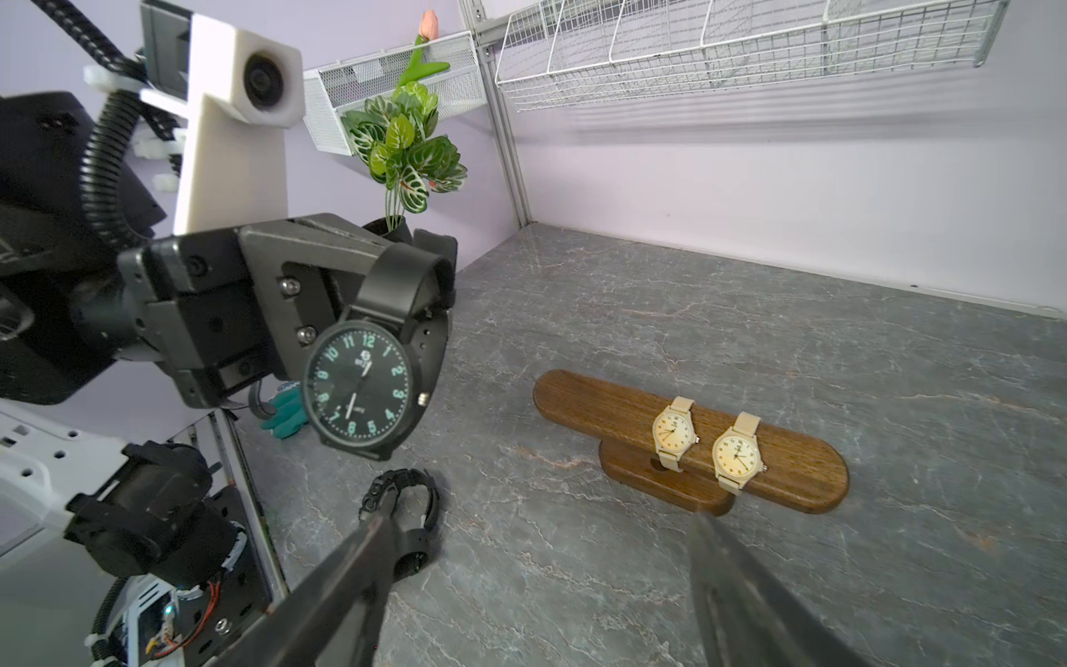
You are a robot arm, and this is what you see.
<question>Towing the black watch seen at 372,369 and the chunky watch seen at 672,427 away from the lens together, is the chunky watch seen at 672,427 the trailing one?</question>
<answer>No</answer>
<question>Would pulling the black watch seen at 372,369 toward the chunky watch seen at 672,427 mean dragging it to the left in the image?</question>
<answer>No</answer>
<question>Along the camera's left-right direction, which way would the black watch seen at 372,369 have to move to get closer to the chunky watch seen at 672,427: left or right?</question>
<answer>Right</answer>
